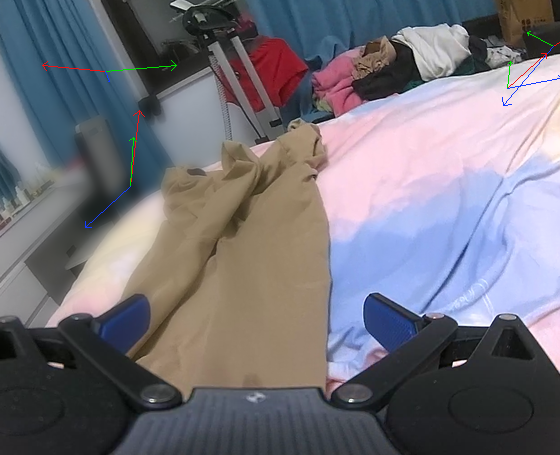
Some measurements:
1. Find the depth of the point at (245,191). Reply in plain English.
Relative to the camera, the point at (245,191) sits at a depth of 43.6cm.
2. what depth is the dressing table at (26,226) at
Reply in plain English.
The range from the camera to the dressing table at (26,226) is 107.8cm.
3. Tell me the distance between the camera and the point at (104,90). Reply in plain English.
The z-distance from the camera to the point at (104,90) is 148.1cm.
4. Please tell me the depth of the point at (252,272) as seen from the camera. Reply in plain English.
The point at (252,272) lies at roughly 33.8cm from the camera.
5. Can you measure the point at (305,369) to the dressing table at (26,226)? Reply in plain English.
The estimated distance from the dressing table at (26,226) to the point at (305,369) is 135.7cm.
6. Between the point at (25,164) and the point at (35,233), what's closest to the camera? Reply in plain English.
Of the point at (25,164) and the point at (35,233), the lower depth value goes to the point at (35,233).
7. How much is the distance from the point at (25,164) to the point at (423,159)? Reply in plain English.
distance from the point at (25,164) to the point at (423,159) is roughly 198.3cm
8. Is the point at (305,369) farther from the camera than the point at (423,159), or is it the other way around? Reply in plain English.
As for the point at (305,369) and the point at (423,159), the farther away is the point at (423,159).
